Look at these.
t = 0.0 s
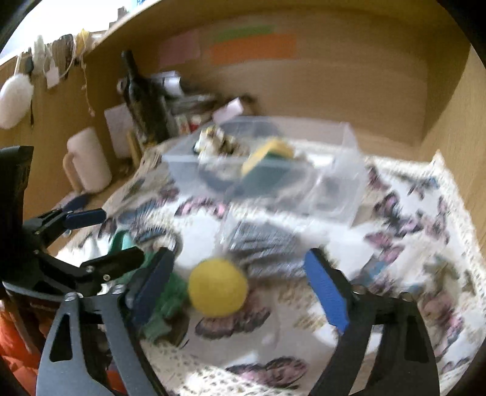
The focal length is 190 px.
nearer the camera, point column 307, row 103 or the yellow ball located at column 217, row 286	the yellow ball located at column 217, row 286
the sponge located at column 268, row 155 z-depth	19.2 cm
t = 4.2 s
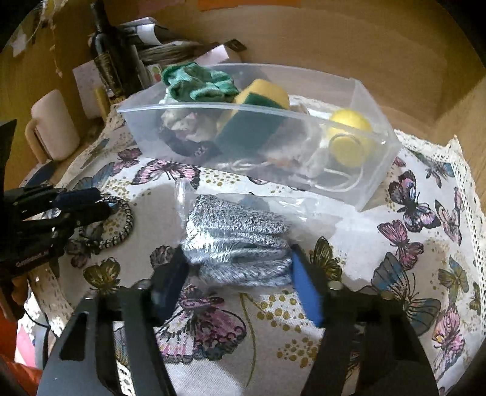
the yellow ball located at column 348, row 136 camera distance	10.2 cm
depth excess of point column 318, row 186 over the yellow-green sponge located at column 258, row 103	3.5 cm
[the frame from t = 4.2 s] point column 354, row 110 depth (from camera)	18.7 cm
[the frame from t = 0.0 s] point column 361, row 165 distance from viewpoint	16.3 cm
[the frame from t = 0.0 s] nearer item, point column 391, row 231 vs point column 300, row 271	point column 300, row 271
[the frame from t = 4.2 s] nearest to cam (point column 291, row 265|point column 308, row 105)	point column 291, row 265
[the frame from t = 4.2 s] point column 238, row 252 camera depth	9.6 cm
